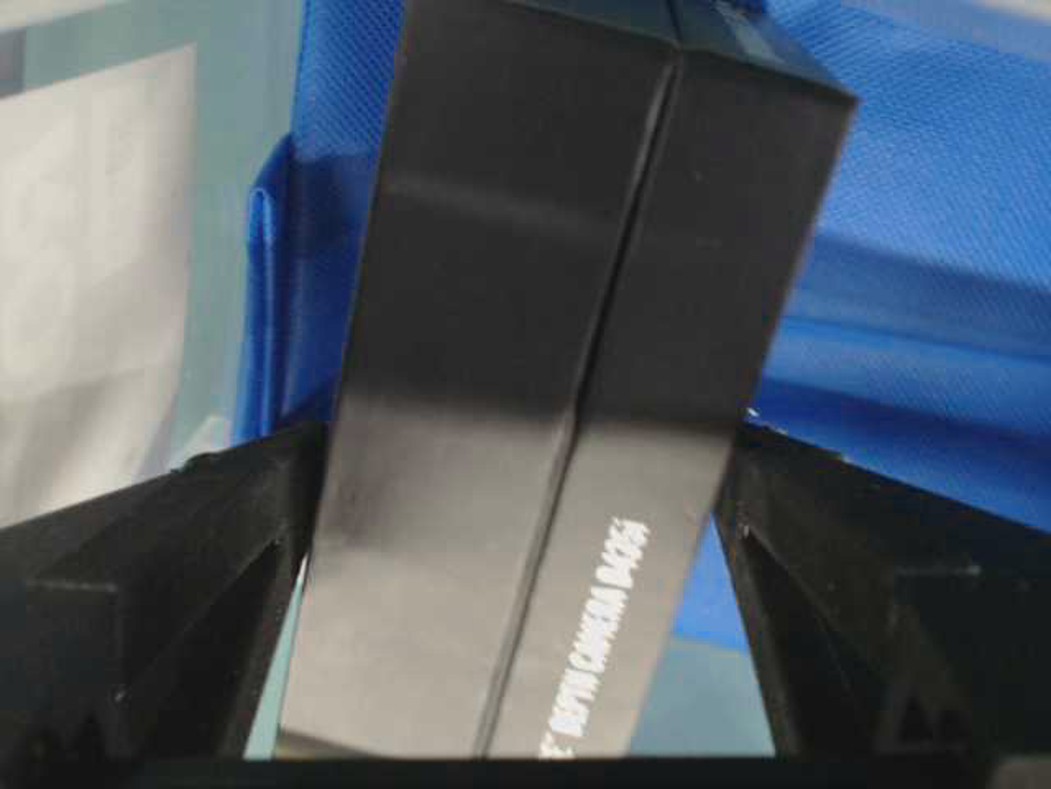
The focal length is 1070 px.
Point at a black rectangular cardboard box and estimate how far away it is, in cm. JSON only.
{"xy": [603, 171], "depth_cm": 12.0}
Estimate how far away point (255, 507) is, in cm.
13.0
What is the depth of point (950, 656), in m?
0.086
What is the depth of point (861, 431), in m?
0.233
